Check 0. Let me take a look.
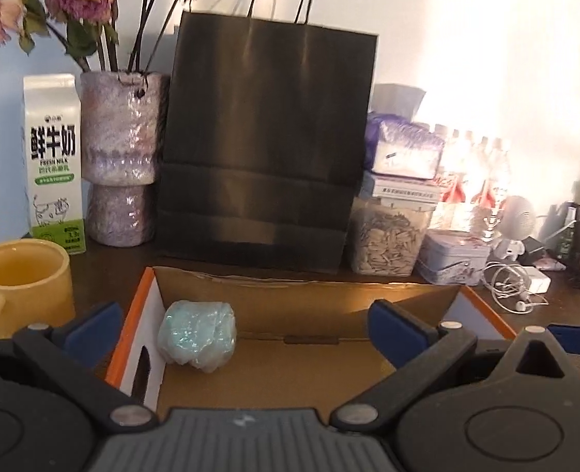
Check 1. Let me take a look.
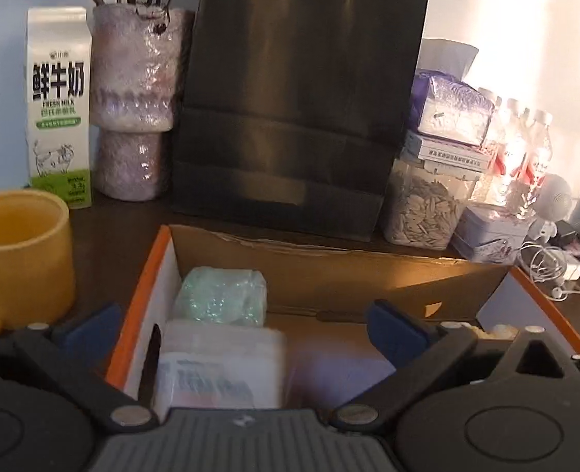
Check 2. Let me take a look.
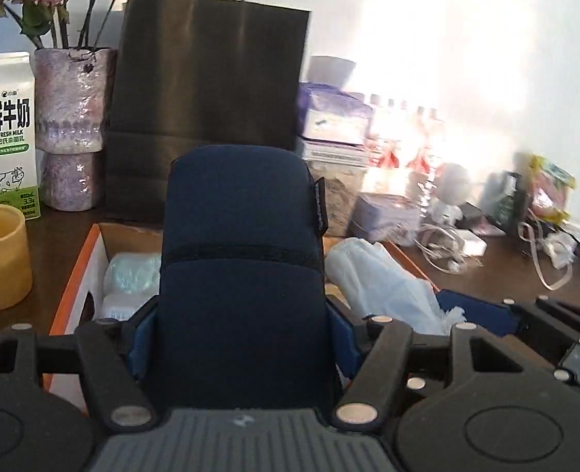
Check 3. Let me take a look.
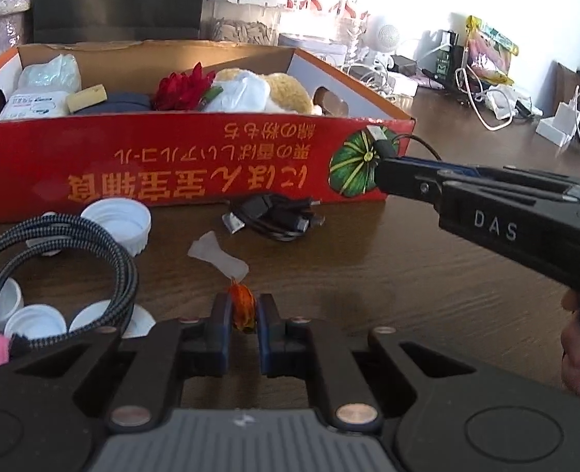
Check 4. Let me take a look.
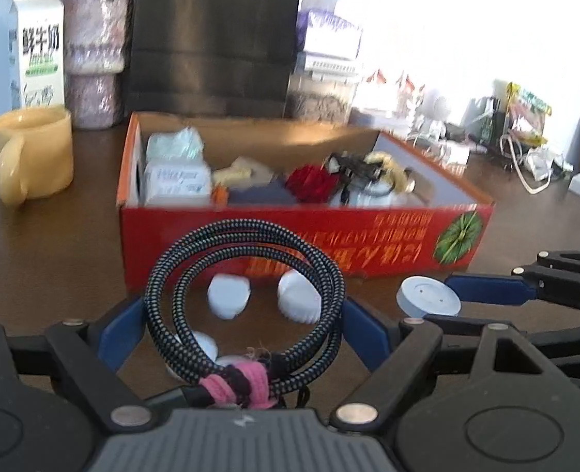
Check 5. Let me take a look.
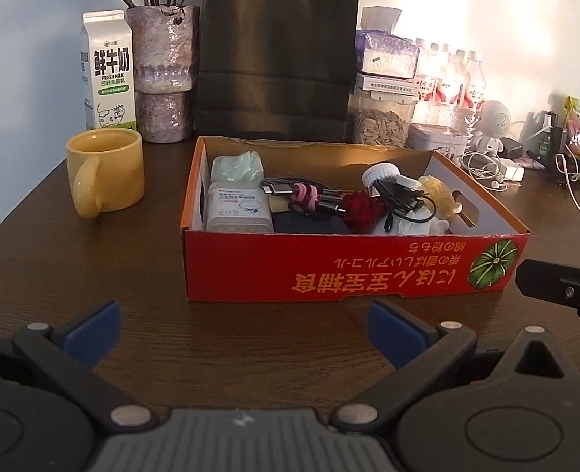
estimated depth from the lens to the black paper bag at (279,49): 57 cm
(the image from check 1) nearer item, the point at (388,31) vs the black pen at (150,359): the black pen at (150,359)
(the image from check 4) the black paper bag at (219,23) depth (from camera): 52 cm
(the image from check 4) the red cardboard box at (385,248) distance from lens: 30 cm
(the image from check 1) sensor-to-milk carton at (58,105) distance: 33 cm
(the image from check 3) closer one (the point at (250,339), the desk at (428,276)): the point at (250,339)
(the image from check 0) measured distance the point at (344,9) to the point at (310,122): 21 cm
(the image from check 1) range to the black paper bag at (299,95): 41 cm
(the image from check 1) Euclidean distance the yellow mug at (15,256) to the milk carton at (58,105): 21 cm
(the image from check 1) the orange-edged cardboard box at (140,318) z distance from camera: 19 cm
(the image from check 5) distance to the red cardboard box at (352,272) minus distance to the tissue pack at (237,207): -6 cm
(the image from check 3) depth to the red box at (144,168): 21 cm
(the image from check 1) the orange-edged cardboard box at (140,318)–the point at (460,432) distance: 18 cm
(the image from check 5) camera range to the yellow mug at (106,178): 39 cm
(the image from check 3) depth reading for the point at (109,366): 8 cm
